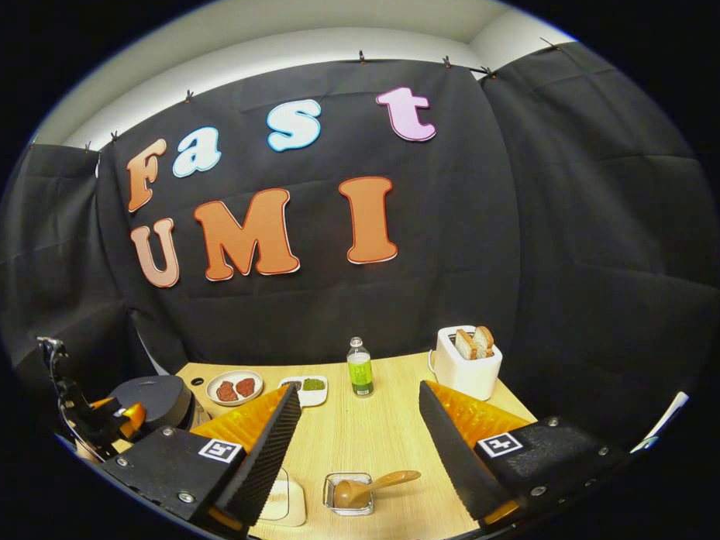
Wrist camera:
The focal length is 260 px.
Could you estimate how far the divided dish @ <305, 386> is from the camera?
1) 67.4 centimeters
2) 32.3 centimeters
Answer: 1) 67.4 centimeters
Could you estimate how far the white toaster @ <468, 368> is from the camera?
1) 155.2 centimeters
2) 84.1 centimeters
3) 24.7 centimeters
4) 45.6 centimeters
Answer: 4) 45.6 centimeters
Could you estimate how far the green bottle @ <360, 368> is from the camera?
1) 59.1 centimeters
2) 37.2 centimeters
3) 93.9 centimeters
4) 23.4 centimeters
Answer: 1) 59.1 centimeters
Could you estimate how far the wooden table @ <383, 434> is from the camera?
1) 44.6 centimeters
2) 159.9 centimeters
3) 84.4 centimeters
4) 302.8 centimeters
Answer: 1) 44.6 centimeters
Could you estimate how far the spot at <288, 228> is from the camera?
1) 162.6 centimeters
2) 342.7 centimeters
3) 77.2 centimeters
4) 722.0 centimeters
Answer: 3) 77.2 centimeters
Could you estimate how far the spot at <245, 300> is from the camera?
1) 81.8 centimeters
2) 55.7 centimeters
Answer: 1) 81.8 centimeters
